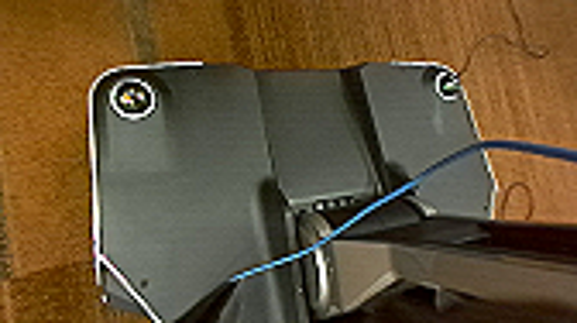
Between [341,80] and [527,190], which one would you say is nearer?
[341,80]

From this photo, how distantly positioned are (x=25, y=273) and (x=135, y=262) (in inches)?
14.84

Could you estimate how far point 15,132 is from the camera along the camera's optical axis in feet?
1.91

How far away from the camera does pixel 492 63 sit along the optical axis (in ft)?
3.45

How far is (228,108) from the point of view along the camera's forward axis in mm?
441

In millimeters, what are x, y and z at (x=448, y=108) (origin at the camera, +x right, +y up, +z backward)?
(294, 99, -573)

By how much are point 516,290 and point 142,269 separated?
0.36m

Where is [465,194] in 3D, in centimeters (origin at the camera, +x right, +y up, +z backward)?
(30.8, -5.6, -54.1)

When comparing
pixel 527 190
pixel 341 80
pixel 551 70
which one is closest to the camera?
pixel 341 80

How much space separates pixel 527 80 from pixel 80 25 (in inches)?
53.20

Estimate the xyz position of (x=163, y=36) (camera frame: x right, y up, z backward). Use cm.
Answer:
(-28.2, 28.3, -70.1)

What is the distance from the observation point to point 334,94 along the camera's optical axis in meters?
0.55

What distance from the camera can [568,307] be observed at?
0.15m

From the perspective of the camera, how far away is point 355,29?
2.915ft

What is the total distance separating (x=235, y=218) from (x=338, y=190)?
17.3 cm

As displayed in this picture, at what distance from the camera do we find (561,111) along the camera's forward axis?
1134 millimetres

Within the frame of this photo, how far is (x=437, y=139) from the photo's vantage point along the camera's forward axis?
0.55 metres

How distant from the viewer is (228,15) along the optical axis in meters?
0.76

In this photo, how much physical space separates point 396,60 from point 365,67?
44.7 centimetres

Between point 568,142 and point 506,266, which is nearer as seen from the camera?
point 506,266

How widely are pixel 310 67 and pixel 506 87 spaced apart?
0.72 m

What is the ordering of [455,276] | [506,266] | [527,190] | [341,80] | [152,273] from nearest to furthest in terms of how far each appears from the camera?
[506,266], [455,276], [152,273], [341,80], [527,190]

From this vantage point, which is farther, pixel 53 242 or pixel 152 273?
pixel 53 242
